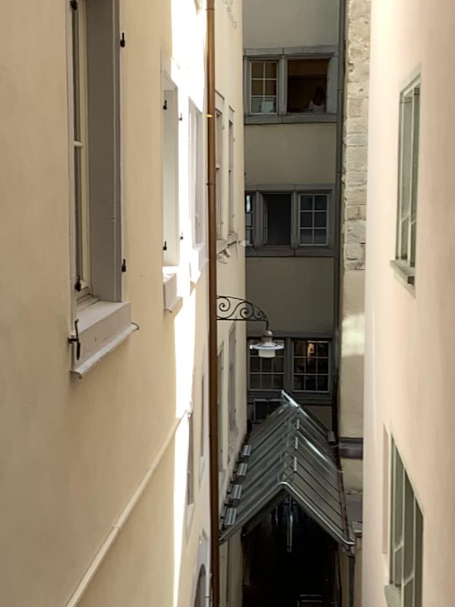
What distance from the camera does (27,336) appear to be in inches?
138

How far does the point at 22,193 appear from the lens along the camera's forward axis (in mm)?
3400

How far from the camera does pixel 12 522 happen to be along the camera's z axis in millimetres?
3321

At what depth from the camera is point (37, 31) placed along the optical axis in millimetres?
3618

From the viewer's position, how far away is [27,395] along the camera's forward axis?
3527 millimetres
